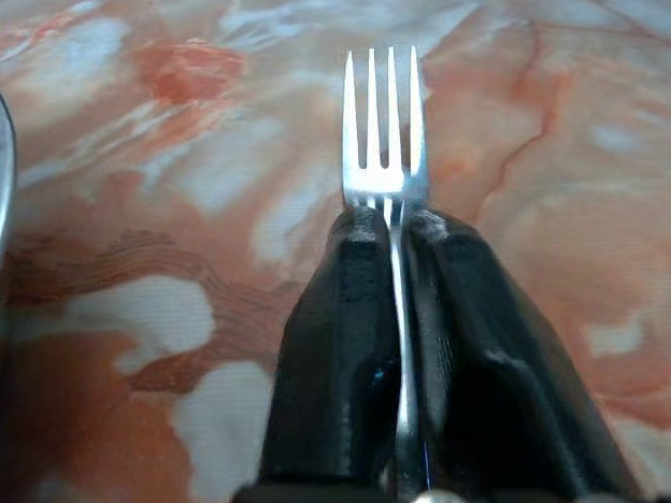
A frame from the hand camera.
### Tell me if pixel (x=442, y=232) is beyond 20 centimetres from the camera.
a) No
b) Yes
a)

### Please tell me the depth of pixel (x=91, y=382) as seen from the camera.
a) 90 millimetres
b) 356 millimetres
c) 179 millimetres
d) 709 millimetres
a)

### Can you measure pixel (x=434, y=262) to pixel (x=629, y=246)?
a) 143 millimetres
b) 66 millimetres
b)

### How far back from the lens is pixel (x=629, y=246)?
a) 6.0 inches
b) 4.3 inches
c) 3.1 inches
b)

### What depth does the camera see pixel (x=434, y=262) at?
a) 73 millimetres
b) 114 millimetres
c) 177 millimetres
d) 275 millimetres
a)

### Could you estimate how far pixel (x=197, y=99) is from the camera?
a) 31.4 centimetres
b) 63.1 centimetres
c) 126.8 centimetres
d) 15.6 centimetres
d)

